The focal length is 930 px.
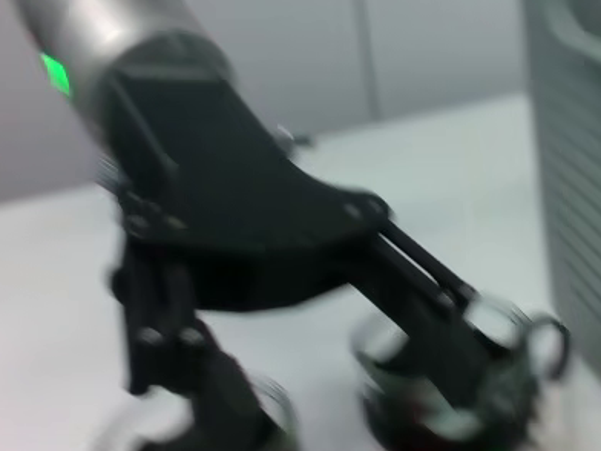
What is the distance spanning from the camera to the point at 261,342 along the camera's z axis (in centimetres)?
49.8

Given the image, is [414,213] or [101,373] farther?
[414,213]

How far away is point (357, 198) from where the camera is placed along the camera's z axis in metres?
0.328

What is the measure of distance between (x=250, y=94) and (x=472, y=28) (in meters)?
0.206

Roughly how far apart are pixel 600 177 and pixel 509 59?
0.493 metres

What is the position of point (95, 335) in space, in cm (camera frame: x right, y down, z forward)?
(-11.5, 6.2, 53.8)

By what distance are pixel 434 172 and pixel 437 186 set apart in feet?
0.091

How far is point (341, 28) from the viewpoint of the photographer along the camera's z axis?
2.643 feet

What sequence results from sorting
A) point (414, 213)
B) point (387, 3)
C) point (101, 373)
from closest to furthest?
point (101, 373) < point (414, 213) < point (387, 3)

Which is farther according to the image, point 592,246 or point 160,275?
point 592,246

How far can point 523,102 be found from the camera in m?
0.795

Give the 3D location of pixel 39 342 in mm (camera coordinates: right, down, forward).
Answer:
(-146, 66, 542)

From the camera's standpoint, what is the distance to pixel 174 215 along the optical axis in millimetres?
308

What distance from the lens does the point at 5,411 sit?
48.2 centimetres

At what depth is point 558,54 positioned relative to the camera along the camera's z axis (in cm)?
36.9

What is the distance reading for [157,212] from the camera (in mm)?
310

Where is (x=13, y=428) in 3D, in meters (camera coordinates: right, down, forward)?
(-0.138, 0.098, 0.468)

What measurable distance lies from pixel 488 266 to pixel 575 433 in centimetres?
17.3

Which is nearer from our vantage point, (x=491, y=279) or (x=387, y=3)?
(x=491, y=279)

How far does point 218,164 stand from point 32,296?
31.0 cm

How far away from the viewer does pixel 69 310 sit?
57.2cm

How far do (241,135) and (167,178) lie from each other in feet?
0.117

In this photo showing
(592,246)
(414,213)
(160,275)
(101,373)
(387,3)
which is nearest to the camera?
(160,275)
